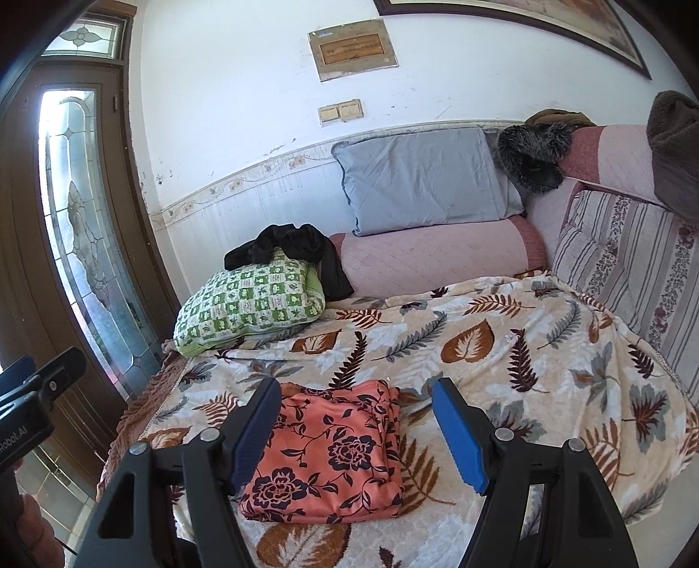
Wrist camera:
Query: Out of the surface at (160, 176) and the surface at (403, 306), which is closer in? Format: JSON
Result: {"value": "surface at (403, 306)"}
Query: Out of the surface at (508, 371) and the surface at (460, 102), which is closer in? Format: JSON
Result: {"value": "surface at (508, 371)"}
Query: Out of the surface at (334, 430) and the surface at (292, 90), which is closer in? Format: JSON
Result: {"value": "surface at (334, 430)"}
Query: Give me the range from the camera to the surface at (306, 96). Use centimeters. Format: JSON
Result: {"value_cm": 83.3}
